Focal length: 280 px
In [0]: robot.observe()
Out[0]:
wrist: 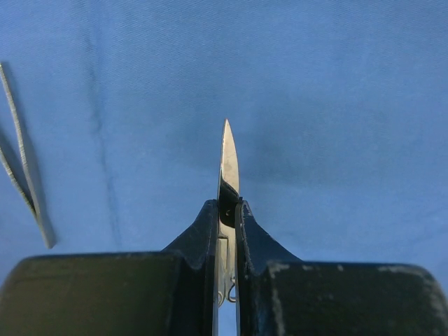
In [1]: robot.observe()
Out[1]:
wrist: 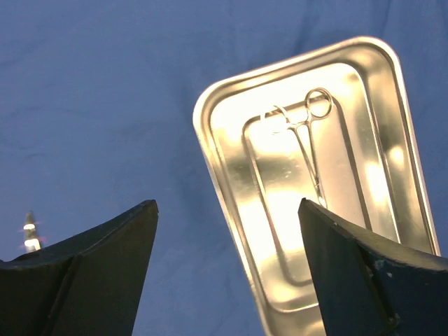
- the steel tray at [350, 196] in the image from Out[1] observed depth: 258 mm
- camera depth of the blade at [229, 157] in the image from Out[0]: 137 mm
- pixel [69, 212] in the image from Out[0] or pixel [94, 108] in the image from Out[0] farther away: pixel [69, 212] in the image from Out[0]
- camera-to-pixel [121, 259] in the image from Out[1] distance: 102 mm
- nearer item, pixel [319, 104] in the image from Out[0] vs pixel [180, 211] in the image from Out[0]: pixel [319, 104] in the image from Out[0]
